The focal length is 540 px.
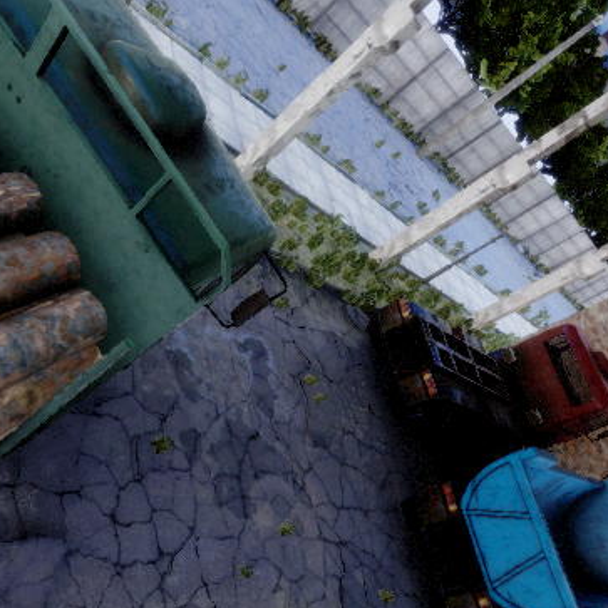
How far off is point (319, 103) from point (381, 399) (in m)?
6.93

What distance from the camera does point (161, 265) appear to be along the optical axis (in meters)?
3.18

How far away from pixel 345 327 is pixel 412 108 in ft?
65.5

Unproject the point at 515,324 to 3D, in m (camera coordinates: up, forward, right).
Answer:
(-1.32, 29.46, 10.73)

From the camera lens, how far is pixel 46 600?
16.7ft

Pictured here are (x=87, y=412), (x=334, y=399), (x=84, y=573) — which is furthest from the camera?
(x=334, y=399)

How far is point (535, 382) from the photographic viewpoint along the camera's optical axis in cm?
1716

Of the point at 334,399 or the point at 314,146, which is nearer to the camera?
the point at 334,399

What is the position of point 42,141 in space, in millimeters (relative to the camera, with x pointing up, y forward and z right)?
(956, 3239, -1581)

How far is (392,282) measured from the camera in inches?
725

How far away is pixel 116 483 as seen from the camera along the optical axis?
6.53 meters

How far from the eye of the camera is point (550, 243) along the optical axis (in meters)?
43.7

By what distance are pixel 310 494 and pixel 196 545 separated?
3042 millimetres

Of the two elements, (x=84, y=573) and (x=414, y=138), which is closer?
(x=84, y=573)

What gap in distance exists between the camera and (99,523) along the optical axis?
19.8 ft

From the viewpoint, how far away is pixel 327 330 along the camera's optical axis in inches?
520

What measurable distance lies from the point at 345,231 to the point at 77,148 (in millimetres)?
14059

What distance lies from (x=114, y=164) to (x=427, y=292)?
1677 centimetres

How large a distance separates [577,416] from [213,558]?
1277cm

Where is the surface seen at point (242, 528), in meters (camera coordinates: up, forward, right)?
(-3.48, 7.79, -0.96)

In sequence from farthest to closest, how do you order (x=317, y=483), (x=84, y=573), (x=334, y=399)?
(x=334, y=399), (x=317, y=483), (x=84, y=573)

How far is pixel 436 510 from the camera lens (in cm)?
1072

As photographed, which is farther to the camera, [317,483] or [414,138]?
[414,138]
